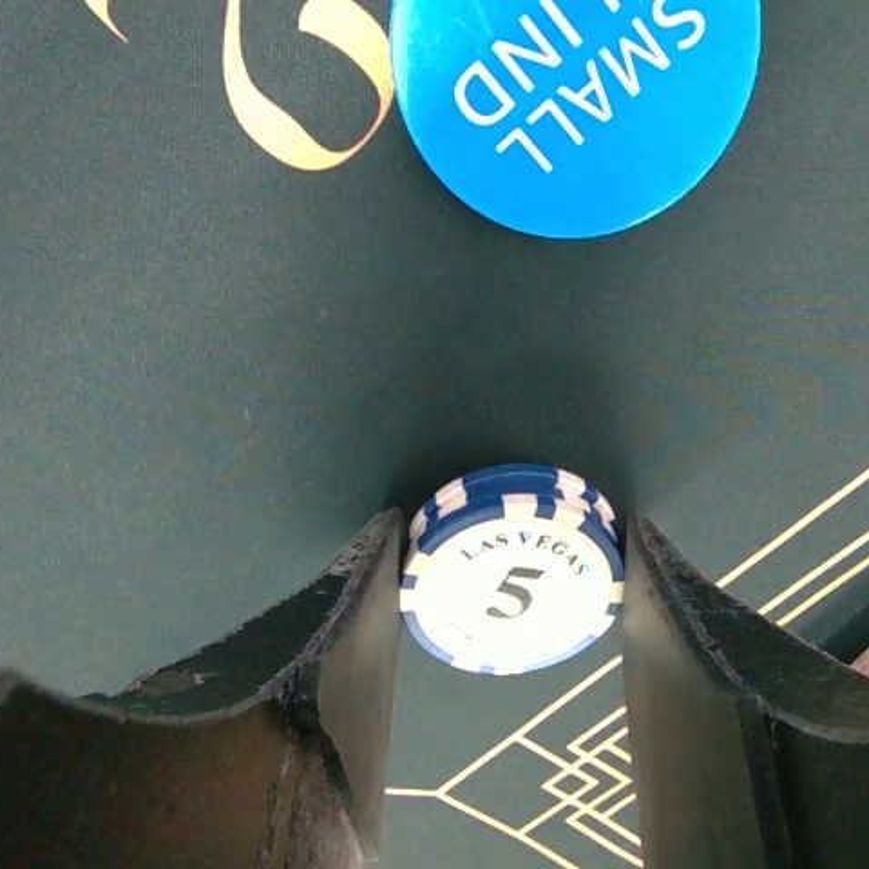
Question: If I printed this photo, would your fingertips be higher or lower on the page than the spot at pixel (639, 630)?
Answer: higher

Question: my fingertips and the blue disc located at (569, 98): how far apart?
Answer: 7.7 centimetres

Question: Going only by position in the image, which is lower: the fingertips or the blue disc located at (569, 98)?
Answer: the fingertips

